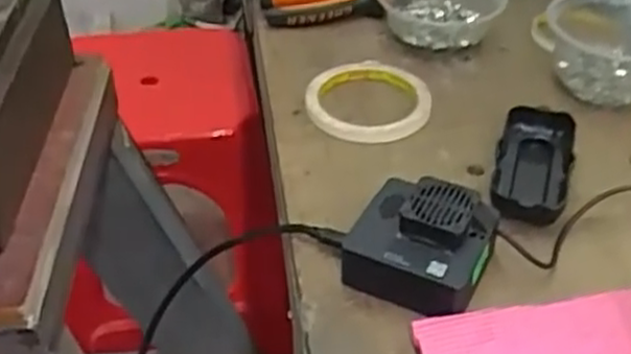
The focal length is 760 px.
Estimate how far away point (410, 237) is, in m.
0.44
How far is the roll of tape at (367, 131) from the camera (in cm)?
60.6
